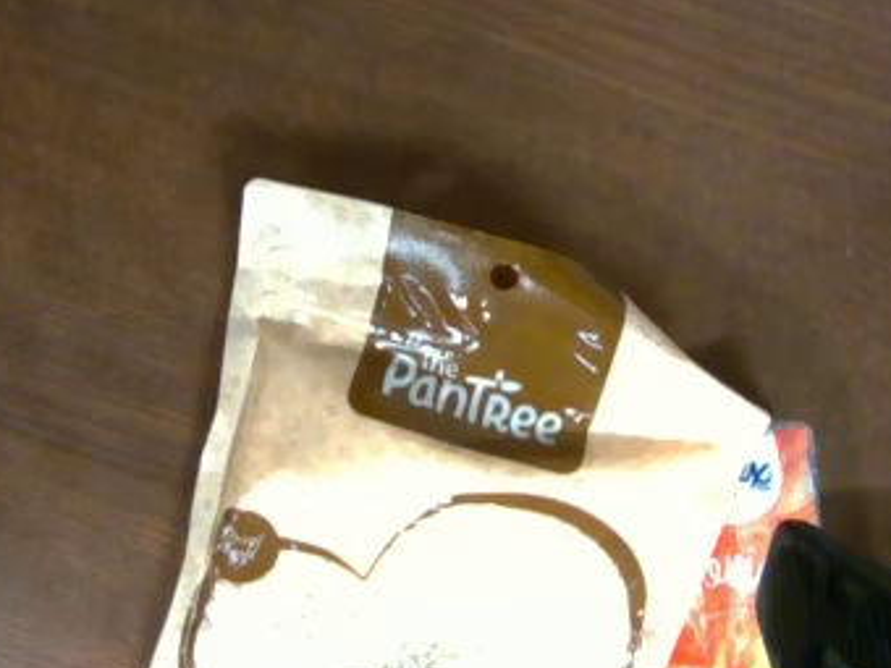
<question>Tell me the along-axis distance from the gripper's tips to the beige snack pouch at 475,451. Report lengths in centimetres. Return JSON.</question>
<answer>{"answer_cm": 12.7}</answer>
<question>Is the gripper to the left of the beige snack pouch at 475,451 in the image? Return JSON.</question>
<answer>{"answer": true}</answer>
